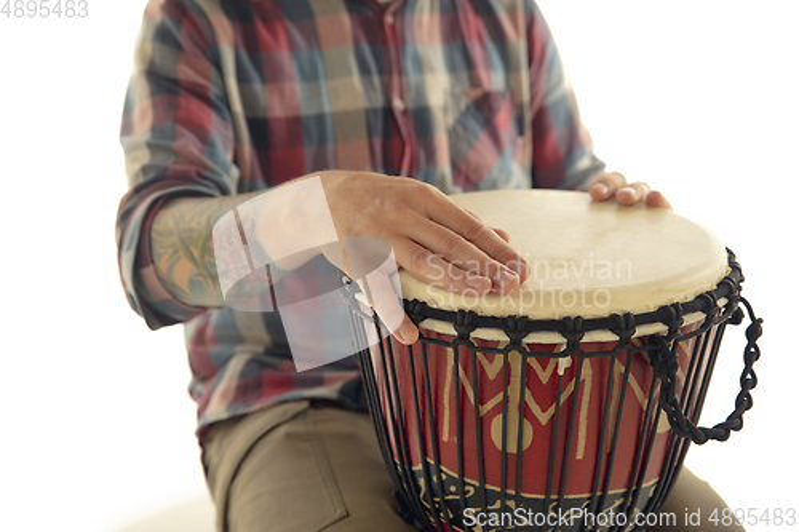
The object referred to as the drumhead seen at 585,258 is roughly 29.0 cm long.
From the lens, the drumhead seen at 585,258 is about 89.6 cm away.
